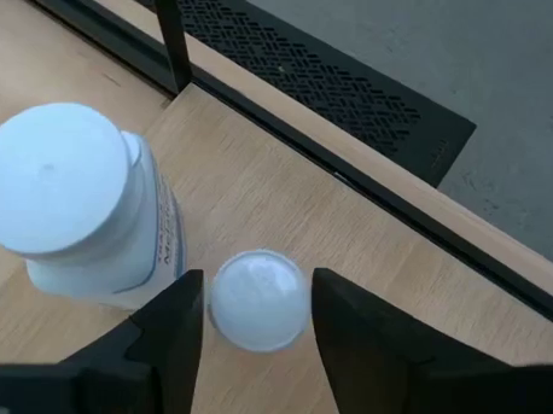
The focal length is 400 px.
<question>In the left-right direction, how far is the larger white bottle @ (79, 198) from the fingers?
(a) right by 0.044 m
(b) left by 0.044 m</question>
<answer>(b)</answer>
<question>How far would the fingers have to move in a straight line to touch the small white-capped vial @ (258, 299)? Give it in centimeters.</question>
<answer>1.2 cm</answer>
